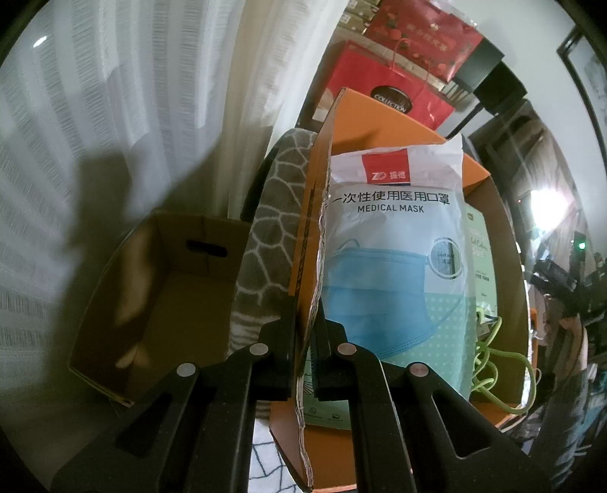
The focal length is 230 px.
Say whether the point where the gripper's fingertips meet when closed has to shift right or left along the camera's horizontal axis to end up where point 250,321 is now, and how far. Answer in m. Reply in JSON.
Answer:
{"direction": "left", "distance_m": 0.042}

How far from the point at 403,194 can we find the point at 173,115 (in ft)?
0.87

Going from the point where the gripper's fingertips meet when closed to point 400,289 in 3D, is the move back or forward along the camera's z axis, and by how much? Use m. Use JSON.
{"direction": "forward", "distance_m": 0.028}

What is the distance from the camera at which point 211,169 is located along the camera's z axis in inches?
13.35

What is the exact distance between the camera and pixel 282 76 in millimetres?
201

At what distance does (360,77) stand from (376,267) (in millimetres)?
488

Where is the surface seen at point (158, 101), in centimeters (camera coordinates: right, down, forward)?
(-16.0, -16.0, 18.9)

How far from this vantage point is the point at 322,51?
31.1 centimetres

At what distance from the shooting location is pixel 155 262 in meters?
0.38

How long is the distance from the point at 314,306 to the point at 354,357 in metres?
0.03

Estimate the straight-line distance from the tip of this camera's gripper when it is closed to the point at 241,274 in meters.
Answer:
0.08

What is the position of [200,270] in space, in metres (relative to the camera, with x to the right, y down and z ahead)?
(-0.210, 0.053, 0.453)

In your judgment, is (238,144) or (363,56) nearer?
(238,144)

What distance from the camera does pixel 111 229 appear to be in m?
0.25

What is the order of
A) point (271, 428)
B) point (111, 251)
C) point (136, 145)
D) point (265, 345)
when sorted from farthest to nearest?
point (111, 251)
point (136, 145)
point (271, 428)
point (265, 345)

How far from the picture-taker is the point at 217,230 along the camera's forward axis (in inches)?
14.80

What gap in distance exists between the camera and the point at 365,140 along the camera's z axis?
239 mm

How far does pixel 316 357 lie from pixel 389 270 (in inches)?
4.41

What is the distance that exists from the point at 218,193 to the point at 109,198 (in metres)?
0.22

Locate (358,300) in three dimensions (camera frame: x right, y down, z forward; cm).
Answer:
(4.2, 4.1, 16.8)

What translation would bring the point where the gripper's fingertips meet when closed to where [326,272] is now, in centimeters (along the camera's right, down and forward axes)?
(2.1, -1.3, 6.2)

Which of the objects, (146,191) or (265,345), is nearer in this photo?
(265,345)

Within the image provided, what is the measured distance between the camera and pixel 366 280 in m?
0.17

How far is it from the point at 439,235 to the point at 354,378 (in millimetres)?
149

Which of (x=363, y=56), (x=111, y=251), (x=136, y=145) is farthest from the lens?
(x=363, y=56)

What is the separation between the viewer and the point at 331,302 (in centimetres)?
17.7

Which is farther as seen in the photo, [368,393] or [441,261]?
[441,261]
